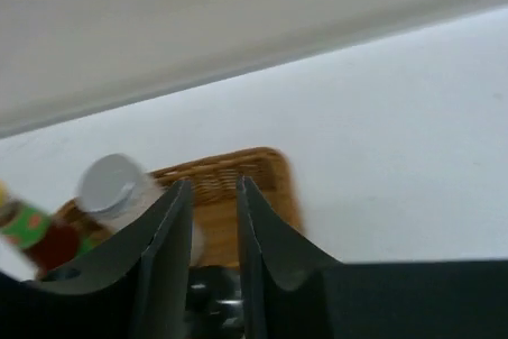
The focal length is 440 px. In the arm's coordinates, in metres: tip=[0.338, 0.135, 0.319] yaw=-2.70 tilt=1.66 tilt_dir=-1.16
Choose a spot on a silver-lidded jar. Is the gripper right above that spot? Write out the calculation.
Silver-lidded jar: pixel (116, 191)
Where the gripper would land: below the picture
Offset right in the picture: about -0.151 m
Offset up in the picture: about 0.138 m
Picture right, in the arm's axes = (cos(yaw), sin(yaw)) = (cos(-2.70), sin(-2.70)) = (-0.904, -0.427)
Picture up, in the arm's axes = (-sin(yaw), cos(yaw)) = (0.427, -0.904)
Move = offset right * picture right + offset up * picture up = -0.151 * (-0.904, -0.427) + 0.138 * (0.427, -0.904) = (0.195, -0.060) m
Target = tip + move = (0.338, 0.135) + (0.195, -0.060) = (0.533, 0.075) m
Length of the move = sqrt(0.195^2 + (-0.060)^2) = 0.204 m
Lined up (within 0.02 m)? 0.204 >= 0.02, so no
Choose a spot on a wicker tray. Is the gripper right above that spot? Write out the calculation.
Wicker tray: pixel (212, 176)
Where the gripper would land: below the picture
Offset right in the picture: about -0.111 m
Offset up in the picture: about 0.221 m
Picture right, in the arm's axes = (cos(yaw), sin(yaw)) = (cos(-2.70), sin(-2.70)) = (-0.904, -0.427)
Picture up, in the arm's axes = (-sin(yaw), cos(yaw)) = (0.427, -0.904)
Move = offset right * picture right + offset up * picture up = -0.111 * (-0.904, -0.427) + 0.221 * (0.427, -0.904) = (0.195, -0.152) m
Target = tip + move = (0.338, 0.135) + (0.195, -0.152) = (0.533, -0.017) m
Length of the move = sqrt(0.195^2 + (-0.152)^2) = 0.247 m
Lined up (within 0.02 m)? 0.247 >= 0.02, so no
